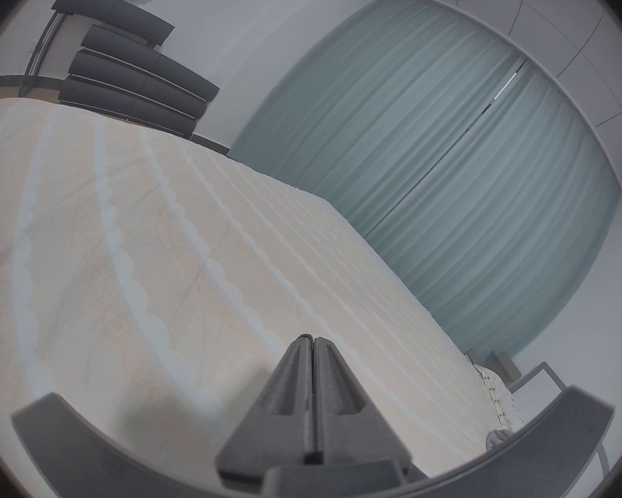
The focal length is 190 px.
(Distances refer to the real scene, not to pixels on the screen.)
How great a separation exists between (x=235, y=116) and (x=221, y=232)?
1934mm

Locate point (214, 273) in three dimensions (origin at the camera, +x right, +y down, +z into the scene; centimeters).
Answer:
(-9.0, 2.3, 16.3)

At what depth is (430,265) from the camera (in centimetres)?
116.4

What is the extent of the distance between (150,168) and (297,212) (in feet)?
1.17

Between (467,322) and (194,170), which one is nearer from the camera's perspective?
(194,170)

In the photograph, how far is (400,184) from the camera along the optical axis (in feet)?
3.86

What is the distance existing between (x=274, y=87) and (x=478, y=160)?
188.1cm

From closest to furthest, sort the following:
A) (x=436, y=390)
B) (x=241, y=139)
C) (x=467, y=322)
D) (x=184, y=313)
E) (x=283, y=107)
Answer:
(x=184, y=313), (x=436, y=390), (x=467, y=322), (x=283, y=107), (x=241, y=139)

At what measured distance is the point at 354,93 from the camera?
1.21 m

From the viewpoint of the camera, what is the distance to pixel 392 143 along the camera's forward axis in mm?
1156

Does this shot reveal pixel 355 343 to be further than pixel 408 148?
No

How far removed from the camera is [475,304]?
107.5 centimetres

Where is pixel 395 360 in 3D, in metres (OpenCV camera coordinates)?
(0.143, 0.189, 0.274)

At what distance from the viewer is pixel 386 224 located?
49.04 inches

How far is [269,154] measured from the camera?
5.210 ft

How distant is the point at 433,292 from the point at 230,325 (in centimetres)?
142.6

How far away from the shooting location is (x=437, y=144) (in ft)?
3.40

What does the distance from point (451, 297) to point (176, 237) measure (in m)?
1.55

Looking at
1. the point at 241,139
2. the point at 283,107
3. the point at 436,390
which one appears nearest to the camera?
the point at 436,390

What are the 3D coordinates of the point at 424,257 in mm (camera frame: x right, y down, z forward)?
(784, 59, 1173)

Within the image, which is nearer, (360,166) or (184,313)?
(184,313)

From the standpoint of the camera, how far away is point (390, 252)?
1254 mm
